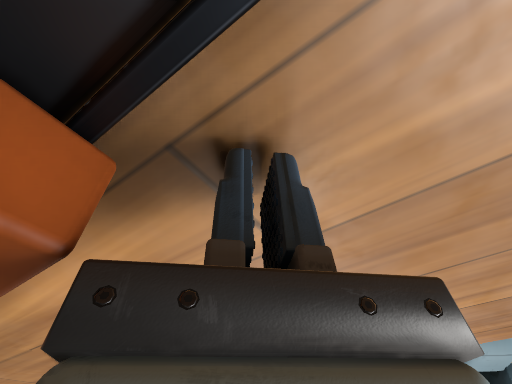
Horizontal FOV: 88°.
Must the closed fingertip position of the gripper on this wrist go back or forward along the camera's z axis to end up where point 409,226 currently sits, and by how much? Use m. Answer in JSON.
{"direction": "forward", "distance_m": 0.048}

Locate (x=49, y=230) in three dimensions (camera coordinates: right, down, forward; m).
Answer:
(-0.051, 0.010, 0.066)

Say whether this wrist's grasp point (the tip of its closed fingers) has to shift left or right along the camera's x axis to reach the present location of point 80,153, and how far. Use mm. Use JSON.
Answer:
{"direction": "left", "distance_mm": 55}

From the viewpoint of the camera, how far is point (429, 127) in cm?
12.5

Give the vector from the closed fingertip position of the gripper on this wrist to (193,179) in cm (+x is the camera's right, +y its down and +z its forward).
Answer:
(-3.4, -0.1, 1.2)

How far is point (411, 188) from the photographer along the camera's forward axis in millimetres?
153

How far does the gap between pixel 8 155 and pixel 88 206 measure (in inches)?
0.85

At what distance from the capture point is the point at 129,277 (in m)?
0.06

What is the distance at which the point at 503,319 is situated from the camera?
12.37 inches

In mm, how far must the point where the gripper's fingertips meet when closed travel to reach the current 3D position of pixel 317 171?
35

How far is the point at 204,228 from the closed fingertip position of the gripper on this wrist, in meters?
0.06

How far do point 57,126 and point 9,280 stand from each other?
0.151ft

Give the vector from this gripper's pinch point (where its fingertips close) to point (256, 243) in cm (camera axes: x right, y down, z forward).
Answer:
(0.0, 4.2, 5.6)

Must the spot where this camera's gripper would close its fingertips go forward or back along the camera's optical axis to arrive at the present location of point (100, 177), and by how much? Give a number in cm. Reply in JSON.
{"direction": "back", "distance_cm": 4.7}

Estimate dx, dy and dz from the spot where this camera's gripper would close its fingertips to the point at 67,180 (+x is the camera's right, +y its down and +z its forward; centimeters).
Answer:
(-5.4, 0.2, -5.6)

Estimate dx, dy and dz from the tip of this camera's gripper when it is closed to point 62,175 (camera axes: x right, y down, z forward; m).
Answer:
(-0.055, 0.001, -0.057)

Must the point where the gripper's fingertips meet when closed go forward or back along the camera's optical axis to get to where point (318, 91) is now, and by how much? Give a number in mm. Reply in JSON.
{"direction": "back", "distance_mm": 21}

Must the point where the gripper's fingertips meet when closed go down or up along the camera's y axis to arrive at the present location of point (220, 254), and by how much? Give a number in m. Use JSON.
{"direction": "down", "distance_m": 0.023}

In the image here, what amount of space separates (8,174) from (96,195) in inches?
0.83

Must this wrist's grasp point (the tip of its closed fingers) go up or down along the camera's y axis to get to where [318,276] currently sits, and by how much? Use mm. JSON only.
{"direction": "down", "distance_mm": 27}
